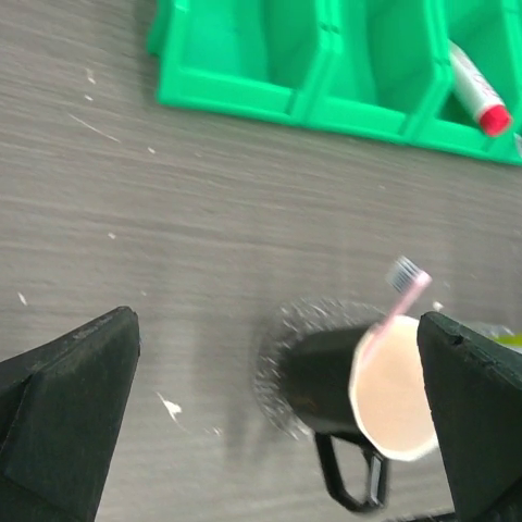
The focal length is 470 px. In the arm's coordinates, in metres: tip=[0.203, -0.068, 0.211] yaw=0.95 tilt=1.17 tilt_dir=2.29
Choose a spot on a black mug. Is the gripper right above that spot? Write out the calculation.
Black mug: at (324, 370)
Where the gripper would land: (136, 351)
Offset right in the image ≈ 0.098 m
Offset up in the image ≈ -0.012 m
Image right, in the arm's axes = (cos(yaw), sin(yaw)) = (cos(0.95), sin(0.95)) = (0.582, 0.813)
Image up, in the arm's axes = (-sin(yaw), cos(yaw)) = (-0.813, 0.582)
Move = offset right × image right + offset up × image up = 0.098 × (0.582, 0.813) + (-0.012) × (-0.813, 0.582) = (0.067, 0.073) m
New position = tip + move = (0.203, -0.068) + (0.067, 0.073) = (0.270, 0.005) m
Distance to move = √(0.067² + 0.073²) = 0.099 m
Lined up (within 0.02 m)? 0.099 ≥ 0.02, so no
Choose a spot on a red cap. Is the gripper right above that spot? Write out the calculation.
Red cap: at (494, 120)
Where the gripper would land: (136, 351)
Offset right in the image ≈ 0.315 m
Offset up in the image ≈ 0.234 m
Image right, in the arm's axes = (cos(yaw), sin(yaw)) = (cos(0.95), sin(0.95)) = (0.582, 0.813)
Image up, in the arm's axes = (-sin(yaw), cos(yaw)) = (-0.813, 0.582)
Move = offset right × image right + offset up × image up = 0.315 × (0.582, 0.813) + 0.234 × (-0.813, 0.582) = (-0.007, 0.392) m
New position = tip + move = (0.203, -0.068) + (-0.007, 0.392) = (0.196, 0.324) m
Distance to move = √((-0.007)² + 0.392²) = 0.392 m
Lined up (within 0.02 m)? 0.392 ≥ 0.02, so no
